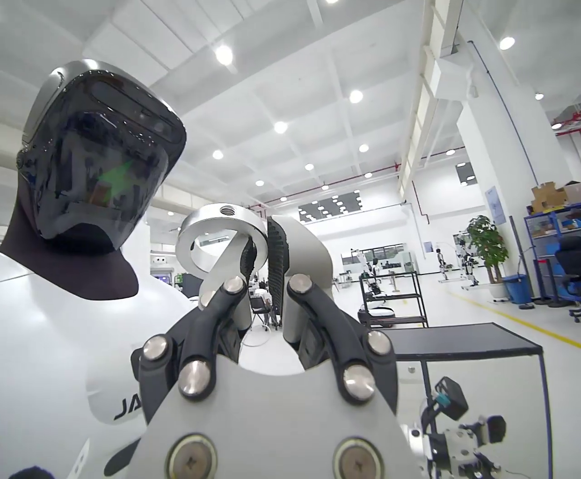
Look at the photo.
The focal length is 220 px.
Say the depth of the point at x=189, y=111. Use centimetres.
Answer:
364.1 centimetres
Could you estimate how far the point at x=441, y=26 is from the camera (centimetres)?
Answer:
244.6 centimetres
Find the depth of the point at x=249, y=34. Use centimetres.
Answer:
292.0 centimetres
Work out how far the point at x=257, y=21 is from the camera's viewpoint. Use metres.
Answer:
2.769 metres
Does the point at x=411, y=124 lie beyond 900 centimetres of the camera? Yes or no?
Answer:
no
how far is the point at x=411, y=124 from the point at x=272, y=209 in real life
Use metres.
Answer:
4.786 metres
